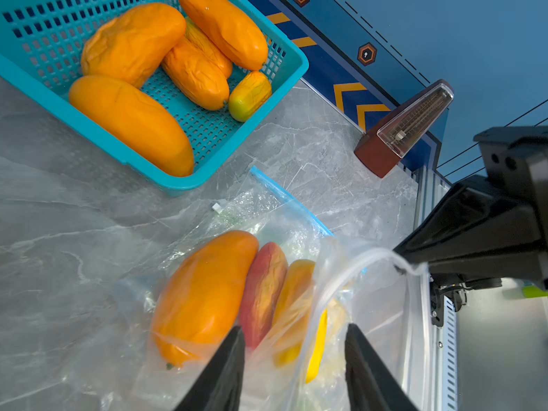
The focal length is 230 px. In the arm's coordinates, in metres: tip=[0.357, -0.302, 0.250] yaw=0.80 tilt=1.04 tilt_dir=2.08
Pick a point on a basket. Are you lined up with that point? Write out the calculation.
Basket: pixel (28, 37)
Spot straight below the gripper: (210, 341)
Offset right in the picture ~ -0.251 m
Offset up in the picture ~ 0.274 m
Picture right, in the arm's axes = (cos(yaw), sin(yaw)) = (cos(0.80), sin(0.80)) = (0.697, 0.717)
Picture up, in the arm's axes = (-sin(yaw), cos(yaw)) = (-0.717, 0.697)
Move = offset right * picture right + offset up * picture up = -0.251 * (0.697, 0.717) + 0.274 * (-0.717, 0.697) = (-0.371, 0.011) m
Target = tip + move = (0.357, -0.302) + (-0.371, 0.011) = (-0.014, -0.291) m
Distance to move = sqrt((-0.371)**2 + 0.011**2) = 0.371 m
Lined up (within 0.02 m)? 0.371 >= 0.02, so no
